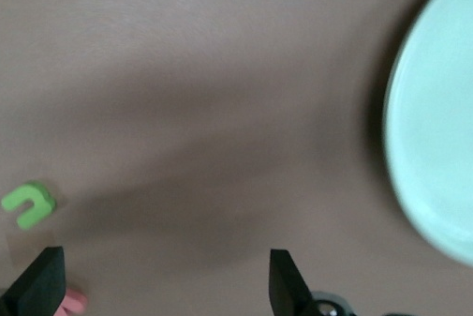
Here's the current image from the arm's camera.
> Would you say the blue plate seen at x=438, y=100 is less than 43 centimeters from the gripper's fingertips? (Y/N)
Y.
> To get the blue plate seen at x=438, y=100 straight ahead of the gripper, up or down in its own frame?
Up.
